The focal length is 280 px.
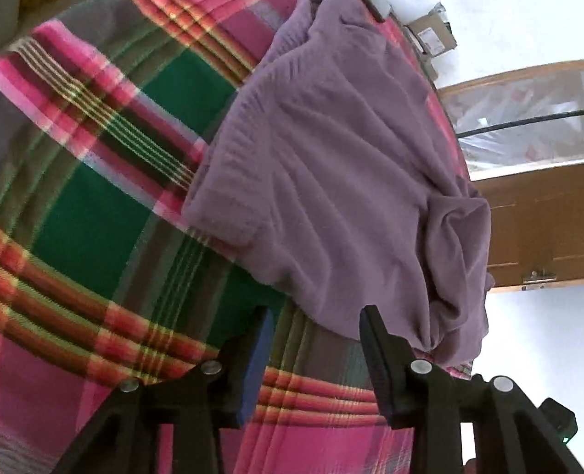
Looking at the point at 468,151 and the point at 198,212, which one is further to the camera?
the point at 468,151

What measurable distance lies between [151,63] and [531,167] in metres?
2.253

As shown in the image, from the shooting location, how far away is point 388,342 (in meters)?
0.092

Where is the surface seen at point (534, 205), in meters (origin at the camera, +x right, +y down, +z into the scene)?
(1.437, -0.197, 1.218)

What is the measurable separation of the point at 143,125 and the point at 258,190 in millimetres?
56

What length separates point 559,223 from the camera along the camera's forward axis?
3.296ft

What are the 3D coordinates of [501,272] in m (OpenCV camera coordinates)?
(1.008, 0.170, 1.087)

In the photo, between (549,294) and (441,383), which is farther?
(549,294)

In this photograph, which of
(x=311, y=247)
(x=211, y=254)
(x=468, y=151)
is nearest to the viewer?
(x=211, y=254)

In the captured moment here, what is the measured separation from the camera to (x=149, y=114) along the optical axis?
0.099 metres

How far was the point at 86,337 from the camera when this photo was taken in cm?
7.5

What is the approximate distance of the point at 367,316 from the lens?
107 mm

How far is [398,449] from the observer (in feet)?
0.727

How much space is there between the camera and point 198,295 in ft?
0.362

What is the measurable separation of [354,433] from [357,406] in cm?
2.4

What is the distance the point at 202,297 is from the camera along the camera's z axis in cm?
11.2

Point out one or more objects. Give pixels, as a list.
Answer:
- wooden door (573, 220)
